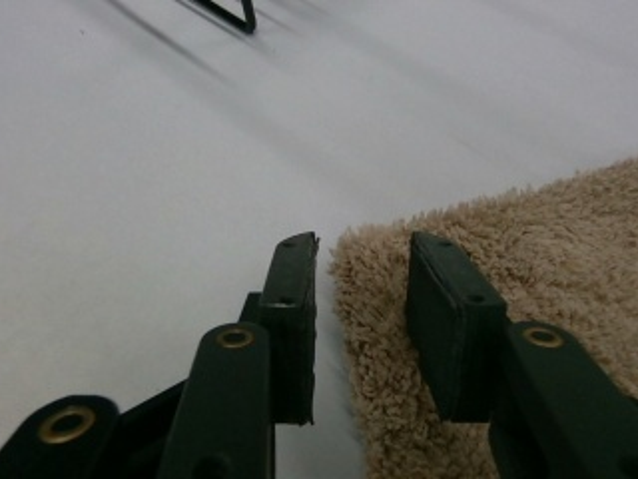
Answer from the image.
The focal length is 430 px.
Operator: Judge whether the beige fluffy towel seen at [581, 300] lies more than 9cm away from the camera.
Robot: Yes
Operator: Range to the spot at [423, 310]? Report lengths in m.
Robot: 0.089m
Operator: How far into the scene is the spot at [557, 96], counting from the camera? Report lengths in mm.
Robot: 169mm
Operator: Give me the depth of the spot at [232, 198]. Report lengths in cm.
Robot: 15.1cm
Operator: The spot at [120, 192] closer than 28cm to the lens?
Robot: Yes
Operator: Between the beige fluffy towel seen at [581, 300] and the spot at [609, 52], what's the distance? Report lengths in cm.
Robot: 13.1cm
